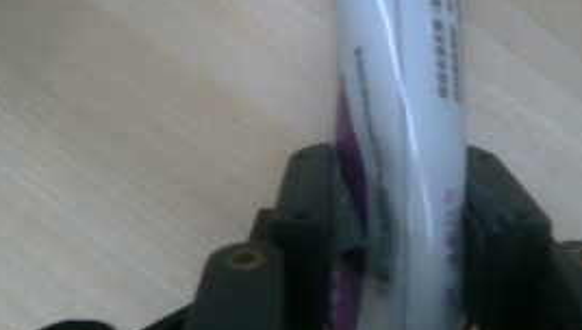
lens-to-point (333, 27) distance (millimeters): 121
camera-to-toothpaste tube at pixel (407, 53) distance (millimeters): 75
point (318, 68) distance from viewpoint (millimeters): 121
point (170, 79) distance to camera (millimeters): 128
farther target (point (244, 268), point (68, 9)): point (68, 9)
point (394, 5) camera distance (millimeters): 75
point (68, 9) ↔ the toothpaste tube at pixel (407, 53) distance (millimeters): 102
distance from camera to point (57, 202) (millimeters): 133
